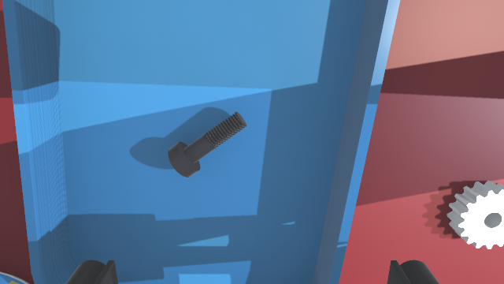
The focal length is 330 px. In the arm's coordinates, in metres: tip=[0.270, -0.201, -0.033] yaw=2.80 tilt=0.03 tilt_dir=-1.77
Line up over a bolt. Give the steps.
Bolt: at (202, 146)
Where the gripper would land: (252, 232)
Error right in the picture ≈ -0.022 m
Error up in the picture ≈ 0.049 m
Picture right, in the arm's axes = (cos(yaw), sin(yaw)) = (cos(2.80), sin(2.80)) = (-0.942, 0.335)
Picture up, in the arm's axes = (-sin(yaw), cos(yaw)) = (-0.335, -0.942)
Move = error right × picture right + error up × picture up = -0.022 × (-0.942, 0.335) + 0.049 × (-0.335, -0.942) = (0.004, -0.054) m
Goal = tip + move = (0.270, -0.201) + (0.004, -0.054) = (0.274, -0.255) m
Length of the move = √(0.004² + (-0.054)²) = 0.054 m
Lined up already (within 0.02 m)? 0.054 ≥ 0.02, so no
